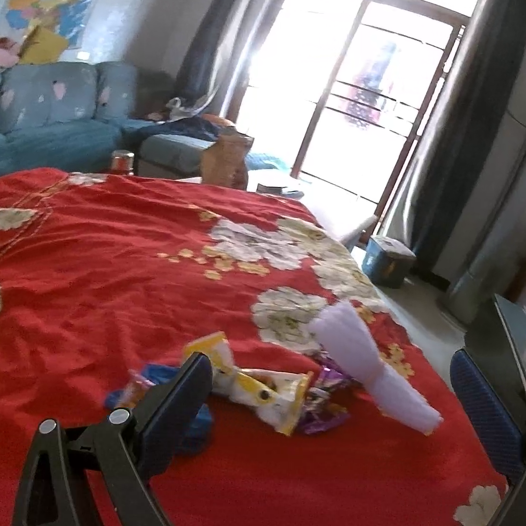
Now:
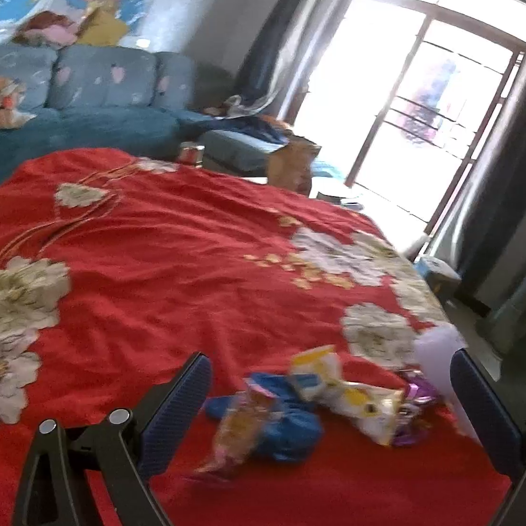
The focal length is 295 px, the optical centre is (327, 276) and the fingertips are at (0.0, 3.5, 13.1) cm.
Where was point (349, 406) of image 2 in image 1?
[244, 393]
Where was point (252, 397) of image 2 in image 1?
[136, 389]
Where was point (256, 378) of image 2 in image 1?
[145, 370]
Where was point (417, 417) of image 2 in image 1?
[327, 401]
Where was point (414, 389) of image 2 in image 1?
[325, 372]
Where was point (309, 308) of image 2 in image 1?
[217, 298]
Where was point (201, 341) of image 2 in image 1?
[106, 340]
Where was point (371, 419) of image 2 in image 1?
[266, 406]
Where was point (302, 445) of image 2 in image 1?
[191, 435]
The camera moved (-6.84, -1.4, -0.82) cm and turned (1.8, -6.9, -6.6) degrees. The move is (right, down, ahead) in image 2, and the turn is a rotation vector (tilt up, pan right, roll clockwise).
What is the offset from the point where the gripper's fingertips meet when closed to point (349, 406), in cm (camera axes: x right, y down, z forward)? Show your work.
Match in image 1: (244, 393)
Lens distortion: too large to triangulate
Estimated depth: about 22.2 cm
Right of the camera: about 1.8 cm
Down from the camera: about 10.5 cm
Offset = (right, down, depth) - fingertips = (1.8, 10.5, 22.2) - (0.0, 3.5, 13.1) = (1.8, 7.0, 9.1) cm
Would the fingertips close on that exact spot? no
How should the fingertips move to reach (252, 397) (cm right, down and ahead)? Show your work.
Match in image 1: (136, 389)
Lens distortion: too large to triangulate
Estimated depth: about 17.9 cm
Right of the camera: about -5.0 cm
Down from the camera: about 8.1 cm
Offset = (right, down, depth) - fingertips = (-5.0, 8.1, 17.9) - (0.0, 3.5, 13.1) = (-5.0, 4.6, 4.8) cm
Would the fingertips close on that exact spot? no
